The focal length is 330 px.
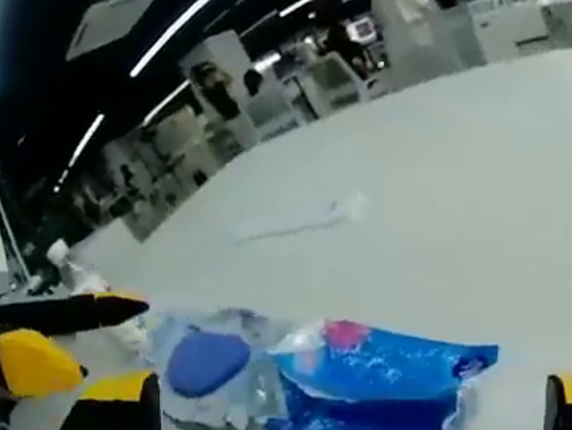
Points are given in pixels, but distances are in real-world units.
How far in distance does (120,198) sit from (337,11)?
4.249 m

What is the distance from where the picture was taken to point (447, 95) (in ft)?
1.986

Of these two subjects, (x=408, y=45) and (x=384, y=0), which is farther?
(x=384, y=0)

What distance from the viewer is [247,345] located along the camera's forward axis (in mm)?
275

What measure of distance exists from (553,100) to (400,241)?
344 millimetres

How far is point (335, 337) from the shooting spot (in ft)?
0.691

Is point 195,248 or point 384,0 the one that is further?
point 384,0

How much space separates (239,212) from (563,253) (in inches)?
21.67

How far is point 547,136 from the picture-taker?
11.55 inches

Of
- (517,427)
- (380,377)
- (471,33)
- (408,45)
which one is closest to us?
(517,427)

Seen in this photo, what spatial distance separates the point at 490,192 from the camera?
0.278 meters

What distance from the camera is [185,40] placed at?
5257mm

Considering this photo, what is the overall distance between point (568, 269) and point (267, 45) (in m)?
3.847

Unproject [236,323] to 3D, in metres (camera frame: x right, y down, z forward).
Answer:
(-0.052, 0.107, 0.321)

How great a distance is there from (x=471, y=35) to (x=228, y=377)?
1.469 metres

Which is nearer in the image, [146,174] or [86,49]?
[86,49]

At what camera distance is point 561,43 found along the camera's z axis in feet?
7.381

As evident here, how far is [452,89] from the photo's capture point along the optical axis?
62.8cm

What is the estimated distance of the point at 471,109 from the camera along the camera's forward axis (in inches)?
18.78

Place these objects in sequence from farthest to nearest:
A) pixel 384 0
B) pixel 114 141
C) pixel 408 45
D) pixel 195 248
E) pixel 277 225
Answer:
pixel 114 141, pixel 384 0, pixel 408 45, pixel 195 248, pixel 277 225

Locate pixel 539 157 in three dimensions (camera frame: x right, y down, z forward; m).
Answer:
(0.263, -0.065, 0.275)

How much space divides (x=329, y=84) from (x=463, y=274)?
2817mm

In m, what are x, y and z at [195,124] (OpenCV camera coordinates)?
(-1.550, -1.505, 5.334)
